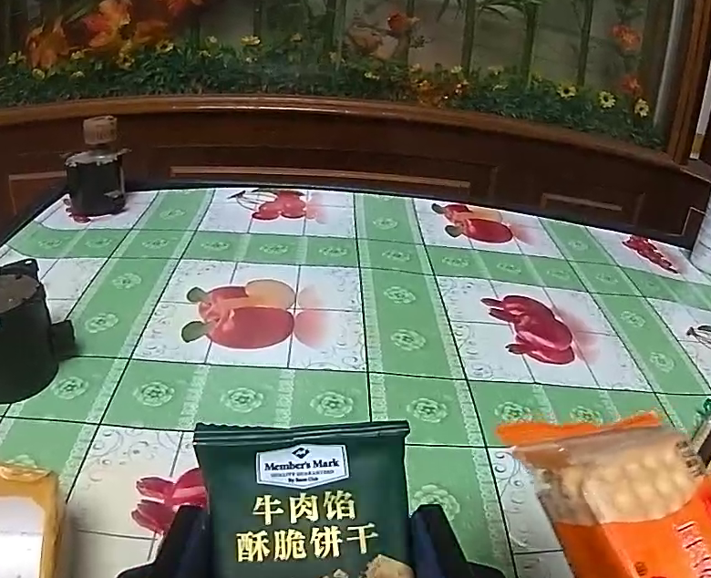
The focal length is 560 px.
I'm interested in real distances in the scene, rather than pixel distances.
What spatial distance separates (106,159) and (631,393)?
0.488 metres

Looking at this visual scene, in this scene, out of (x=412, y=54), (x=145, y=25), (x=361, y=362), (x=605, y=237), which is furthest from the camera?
(x=412, y=54)

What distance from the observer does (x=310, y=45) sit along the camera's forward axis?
3.860 ft

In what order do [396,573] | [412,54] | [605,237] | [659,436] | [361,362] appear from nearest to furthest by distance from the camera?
1. [396,573]
2. [659,436]
3. [361,362]
4. [605,237]
5. [412,54]

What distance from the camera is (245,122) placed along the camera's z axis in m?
1.158

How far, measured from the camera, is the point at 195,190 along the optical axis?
1.859 feet

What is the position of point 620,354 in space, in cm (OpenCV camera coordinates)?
(19.7, 4.2, 38.1)

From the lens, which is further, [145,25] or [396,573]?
[145,25]

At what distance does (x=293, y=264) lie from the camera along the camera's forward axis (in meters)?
0.441

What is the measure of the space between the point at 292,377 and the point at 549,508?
20.7 centimetres

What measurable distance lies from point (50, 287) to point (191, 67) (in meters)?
0.925

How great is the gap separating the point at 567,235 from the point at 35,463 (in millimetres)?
528

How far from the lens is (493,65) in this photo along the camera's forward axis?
4.048 ft

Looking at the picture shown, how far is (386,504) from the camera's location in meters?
0.117

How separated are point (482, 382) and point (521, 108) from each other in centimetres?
109.1

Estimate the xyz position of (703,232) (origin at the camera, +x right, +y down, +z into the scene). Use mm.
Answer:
(403, -79, 560)

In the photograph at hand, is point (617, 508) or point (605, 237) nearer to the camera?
point (617, 508)

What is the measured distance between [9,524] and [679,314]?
520mm

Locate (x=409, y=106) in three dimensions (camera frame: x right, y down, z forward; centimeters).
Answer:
(12.4, -41.1, 121.0)

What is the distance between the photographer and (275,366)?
1.059ft

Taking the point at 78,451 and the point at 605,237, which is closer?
the point at 78,451

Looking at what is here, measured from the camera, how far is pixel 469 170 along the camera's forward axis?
1261 millimetres

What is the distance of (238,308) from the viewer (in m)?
0.377
